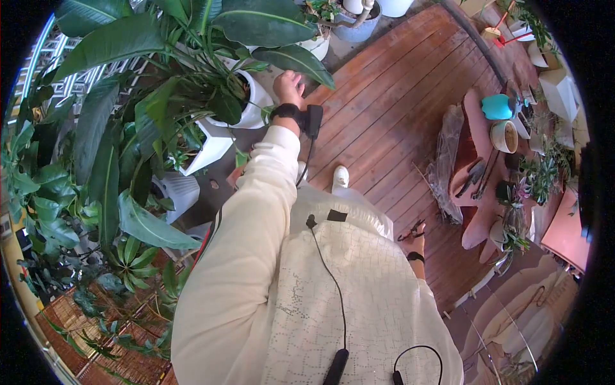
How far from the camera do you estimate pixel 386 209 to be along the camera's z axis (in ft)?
4.25

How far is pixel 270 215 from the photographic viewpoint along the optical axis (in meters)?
0.25

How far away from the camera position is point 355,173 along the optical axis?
129.0 centimetres

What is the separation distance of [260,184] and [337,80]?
1222 millimetres

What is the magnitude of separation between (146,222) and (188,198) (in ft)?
3.64

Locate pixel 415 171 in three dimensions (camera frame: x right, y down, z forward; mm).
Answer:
(857, -152, 1201)

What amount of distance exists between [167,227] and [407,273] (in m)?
0.49

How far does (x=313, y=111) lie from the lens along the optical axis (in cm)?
37.1

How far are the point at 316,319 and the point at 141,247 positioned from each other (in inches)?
32.25

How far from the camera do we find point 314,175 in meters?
1.33

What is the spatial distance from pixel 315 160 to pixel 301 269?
1121 mm

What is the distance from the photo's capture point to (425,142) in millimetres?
1130

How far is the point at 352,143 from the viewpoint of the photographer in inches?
49.22

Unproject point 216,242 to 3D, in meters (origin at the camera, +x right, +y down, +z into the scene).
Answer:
(-0.087, 0.055, 0.201)

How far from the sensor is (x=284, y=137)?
33.3 centimetres

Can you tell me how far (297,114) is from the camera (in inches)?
14.48

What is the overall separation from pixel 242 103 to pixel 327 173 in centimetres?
74.0

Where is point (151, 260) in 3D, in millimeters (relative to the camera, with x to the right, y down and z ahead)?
(-626, 294, 655)
